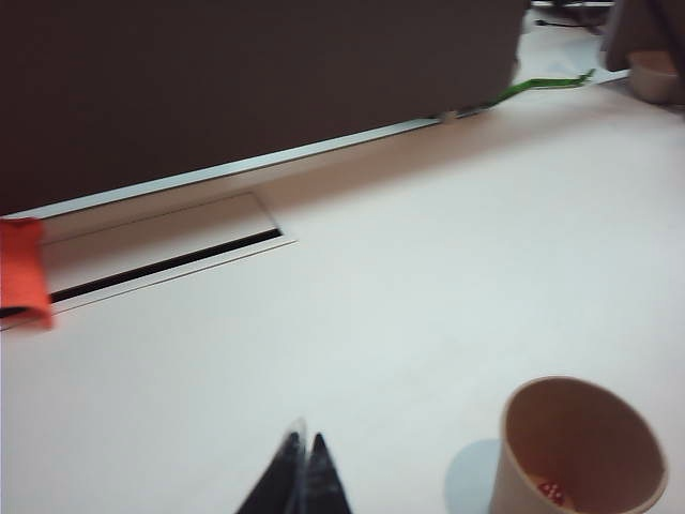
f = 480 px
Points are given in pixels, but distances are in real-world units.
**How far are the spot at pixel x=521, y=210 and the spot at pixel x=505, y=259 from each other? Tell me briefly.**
3.6 inches

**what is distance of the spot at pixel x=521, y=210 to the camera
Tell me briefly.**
Depth: 21.2 inches.

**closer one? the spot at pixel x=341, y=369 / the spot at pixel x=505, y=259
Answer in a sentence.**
It looks like the spot at pixel x=341, y=369 is nearer.

